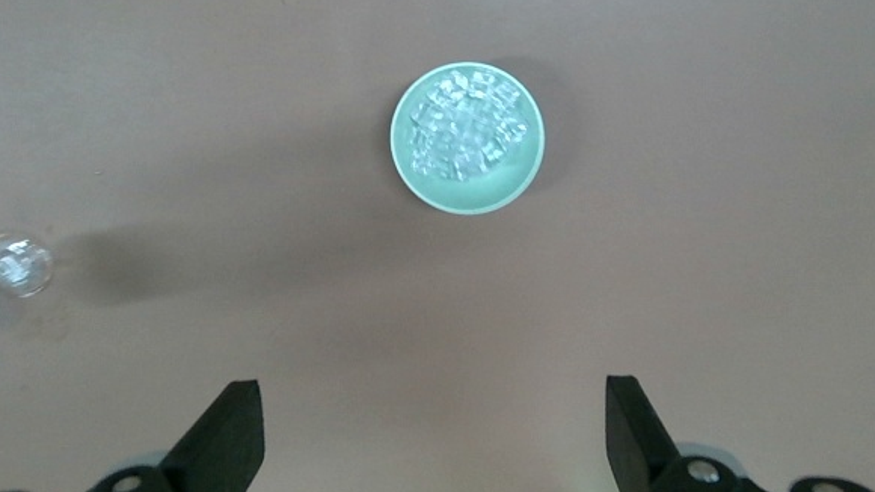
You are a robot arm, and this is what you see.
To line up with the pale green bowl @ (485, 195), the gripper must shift right.
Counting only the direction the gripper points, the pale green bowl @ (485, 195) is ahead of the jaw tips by 374 millimeters.
